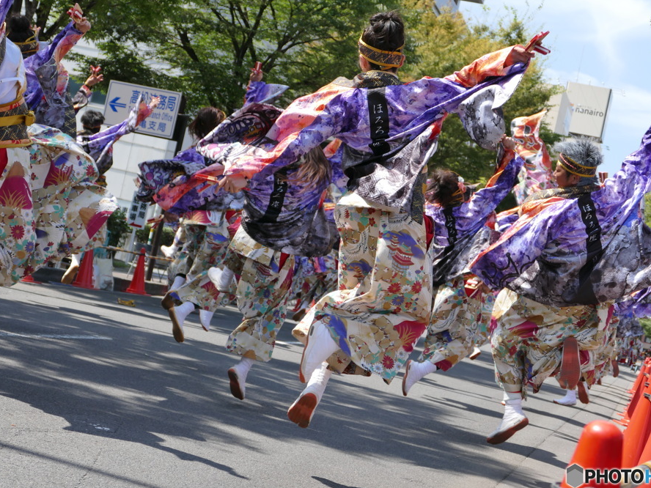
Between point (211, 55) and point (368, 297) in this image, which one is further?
point (211, 55)

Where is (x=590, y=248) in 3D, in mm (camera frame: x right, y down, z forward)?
(1785, 32, 5565)

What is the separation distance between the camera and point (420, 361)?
7.23 m

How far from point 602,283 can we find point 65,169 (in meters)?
3.72

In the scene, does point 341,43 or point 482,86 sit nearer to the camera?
point 482,86

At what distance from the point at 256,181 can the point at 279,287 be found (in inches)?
29.2

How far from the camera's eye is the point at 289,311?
17.3 m

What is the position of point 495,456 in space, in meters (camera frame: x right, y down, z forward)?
(1.14, 1.43, 5.53)

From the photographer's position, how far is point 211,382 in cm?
583

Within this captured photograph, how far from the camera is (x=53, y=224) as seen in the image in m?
5.67

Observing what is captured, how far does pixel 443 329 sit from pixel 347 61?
1016cm

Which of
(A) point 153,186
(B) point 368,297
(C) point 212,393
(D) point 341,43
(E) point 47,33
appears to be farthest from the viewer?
(D) point 341,43

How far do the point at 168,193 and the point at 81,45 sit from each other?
66.7 feet

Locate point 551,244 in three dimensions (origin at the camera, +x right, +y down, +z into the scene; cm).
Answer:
(155, 0, 565)

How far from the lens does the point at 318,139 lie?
422 centimetres

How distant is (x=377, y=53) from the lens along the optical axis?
14.6ft

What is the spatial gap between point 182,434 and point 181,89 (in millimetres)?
14381

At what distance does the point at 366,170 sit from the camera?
4.26 metres

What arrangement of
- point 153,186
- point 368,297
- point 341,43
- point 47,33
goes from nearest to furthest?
1. point 368,297
2. point 153,186
3. point 47,33
4. point 341,43

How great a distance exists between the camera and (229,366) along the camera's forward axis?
22.5 ft

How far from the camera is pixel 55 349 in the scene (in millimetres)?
5608

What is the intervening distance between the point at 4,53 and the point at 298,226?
6.72 feet
